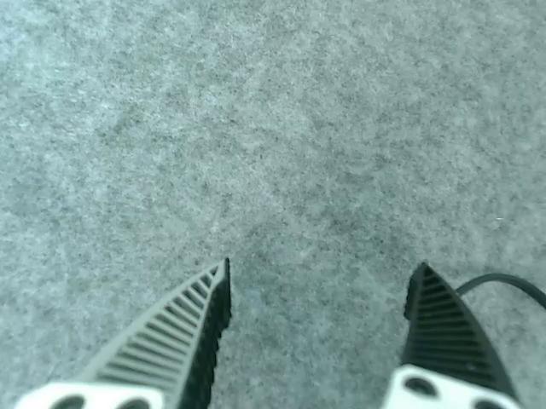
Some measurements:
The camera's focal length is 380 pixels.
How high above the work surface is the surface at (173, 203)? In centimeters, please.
0.0 centimetres
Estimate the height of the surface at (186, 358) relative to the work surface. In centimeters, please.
7.1 centimetres
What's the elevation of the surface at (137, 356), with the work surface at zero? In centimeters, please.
6.8 centimetres
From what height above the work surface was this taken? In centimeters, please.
16.1 centimetres
